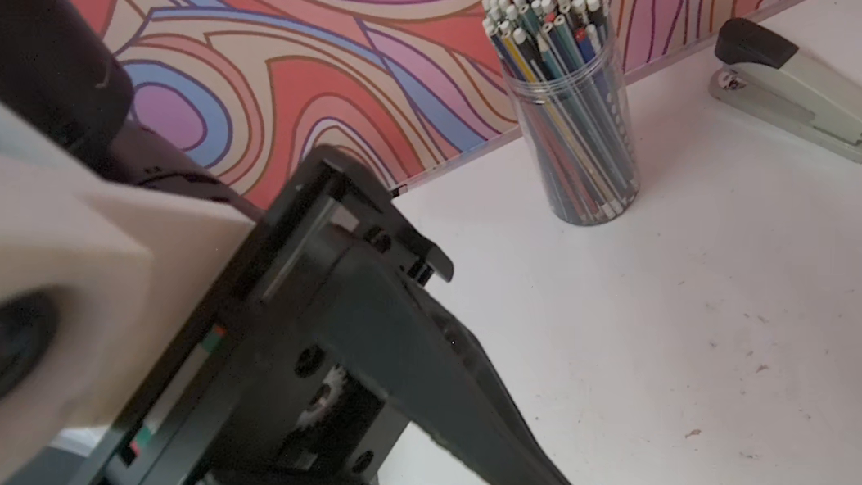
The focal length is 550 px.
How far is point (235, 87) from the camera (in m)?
0.547
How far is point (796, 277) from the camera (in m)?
0.399
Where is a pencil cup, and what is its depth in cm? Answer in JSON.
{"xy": [575, 106], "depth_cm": 39.3}
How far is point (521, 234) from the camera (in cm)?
50.6
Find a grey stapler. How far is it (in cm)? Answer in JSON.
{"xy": [783, 86], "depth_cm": 44.2}
